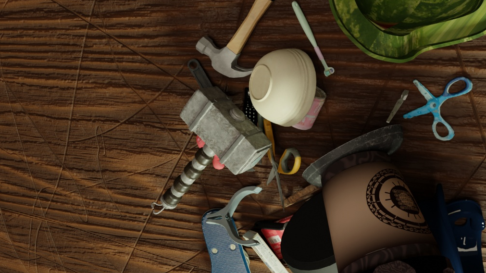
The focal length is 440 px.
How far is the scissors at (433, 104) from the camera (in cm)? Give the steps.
Opposite edges: (464, 76), (439, 140)
Physical size across the line of sight ≈ 12.7 cm
Apparent size = √((464 − 439)² + (140 − 76)²) = 69 px
Depth = focal length × physical size / apparent size = 440 × 12.7 / 69 = 81.0 cm
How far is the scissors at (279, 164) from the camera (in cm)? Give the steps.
Opposite edges: (271, 123), (283, 209)
Physical size across the line of sight ≈ 18.1 cm
Apparent size = √((283 − 271)² + (209 − 123)²) = 87 px
Depth = focal length × physical size / apparent size = 440 × 18.1 / 87 = 91.5 cm
